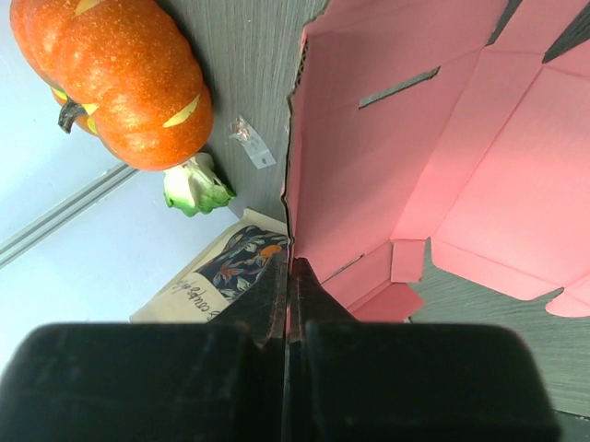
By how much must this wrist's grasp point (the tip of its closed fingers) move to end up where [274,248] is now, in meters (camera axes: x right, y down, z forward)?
(-0.028, 0.020, 0.351)

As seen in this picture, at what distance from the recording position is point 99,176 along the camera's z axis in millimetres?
782

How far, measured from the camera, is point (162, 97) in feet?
1.16

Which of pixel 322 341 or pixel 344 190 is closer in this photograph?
pixel 322 341

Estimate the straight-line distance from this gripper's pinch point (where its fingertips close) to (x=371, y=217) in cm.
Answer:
4.7

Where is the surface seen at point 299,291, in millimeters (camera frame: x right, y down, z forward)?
(1, 20, 102)

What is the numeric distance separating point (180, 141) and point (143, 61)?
0.289 ft

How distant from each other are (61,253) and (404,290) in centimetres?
77.1

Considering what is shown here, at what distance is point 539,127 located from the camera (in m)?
0.16

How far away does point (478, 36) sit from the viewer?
13.6 centimetres

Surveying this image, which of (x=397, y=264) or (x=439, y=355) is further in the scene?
(x=397, y=264)

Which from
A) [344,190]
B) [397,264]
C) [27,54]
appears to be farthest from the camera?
[27,54]

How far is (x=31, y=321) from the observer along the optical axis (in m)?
0.70

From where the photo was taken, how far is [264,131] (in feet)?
1.32

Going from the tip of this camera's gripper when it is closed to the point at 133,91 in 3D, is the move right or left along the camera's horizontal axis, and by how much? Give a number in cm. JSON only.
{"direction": "left", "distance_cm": 15.1}

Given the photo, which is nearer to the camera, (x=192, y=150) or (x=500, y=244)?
(x=500, y=244)

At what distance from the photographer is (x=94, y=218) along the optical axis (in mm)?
780

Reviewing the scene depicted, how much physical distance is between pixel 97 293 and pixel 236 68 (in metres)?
0.60

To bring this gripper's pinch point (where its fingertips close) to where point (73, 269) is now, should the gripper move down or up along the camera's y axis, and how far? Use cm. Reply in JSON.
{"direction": "down", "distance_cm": 8.3}

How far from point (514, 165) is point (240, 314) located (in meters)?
0.16

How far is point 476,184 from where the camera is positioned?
18.7 cm

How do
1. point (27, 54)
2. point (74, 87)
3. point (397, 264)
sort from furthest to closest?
point (27, 54) > point (74, 87) > point (397, 264)

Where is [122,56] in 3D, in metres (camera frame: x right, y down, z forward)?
(-0.156, -0.147, 0.321)

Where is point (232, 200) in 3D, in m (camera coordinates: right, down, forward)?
(-0.124, -0.039, 0.702)

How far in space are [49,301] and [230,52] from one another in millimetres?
660

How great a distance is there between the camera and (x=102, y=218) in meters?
0.78

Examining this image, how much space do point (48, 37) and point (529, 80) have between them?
1.216ft
